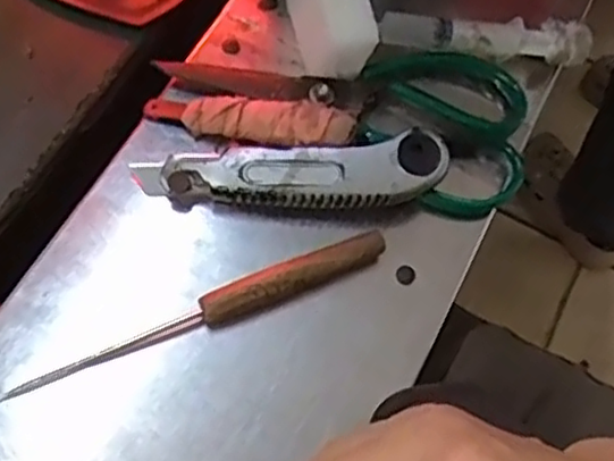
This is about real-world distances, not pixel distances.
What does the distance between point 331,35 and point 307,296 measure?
143mm

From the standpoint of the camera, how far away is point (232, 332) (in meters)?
0.39

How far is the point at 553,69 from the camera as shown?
19.03 inches

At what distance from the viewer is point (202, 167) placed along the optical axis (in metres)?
0.41

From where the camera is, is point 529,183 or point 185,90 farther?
point 529,183

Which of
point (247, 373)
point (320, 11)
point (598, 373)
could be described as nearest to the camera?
point (247, 373)

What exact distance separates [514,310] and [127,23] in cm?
106.8

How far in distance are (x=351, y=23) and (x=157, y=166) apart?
129 mm

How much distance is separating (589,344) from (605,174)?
0.32 meters

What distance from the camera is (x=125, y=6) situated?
492mm

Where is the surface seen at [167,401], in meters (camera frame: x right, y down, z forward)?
(-0.067, 0.081, 0.371)

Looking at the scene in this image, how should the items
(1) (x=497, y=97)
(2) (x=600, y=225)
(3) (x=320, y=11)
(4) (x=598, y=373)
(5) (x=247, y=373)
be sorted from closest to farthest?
1. (5) (x=247, y=373)
2. (3) (x=320, y=11)
3. (1) (x=497, y=97)
4. (2) (x=600, y=225)
5. (4) (x=598, y=373)

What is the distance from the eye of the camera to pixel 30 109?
452mm

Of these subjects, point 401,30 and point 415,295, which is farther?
point 401,30

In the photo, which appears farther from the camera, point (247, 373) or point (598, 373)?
point (598, 373)

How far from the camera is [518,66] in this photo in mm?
504

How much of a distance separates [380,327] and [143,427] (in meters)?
0.13

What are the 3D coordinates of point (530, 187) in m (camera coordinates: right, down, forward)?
(0.385, -0.073, 1.355)

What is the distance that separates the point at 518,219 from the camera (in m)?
1.40

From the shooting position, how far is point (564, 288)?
4.586 feet

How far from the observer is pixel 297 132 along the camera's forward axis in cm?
41.7

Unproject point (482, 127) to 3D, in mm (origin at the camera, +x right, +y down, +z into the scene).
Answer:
(101, -59, 450)

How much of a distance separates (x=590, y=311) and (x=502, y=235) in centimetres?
22.2
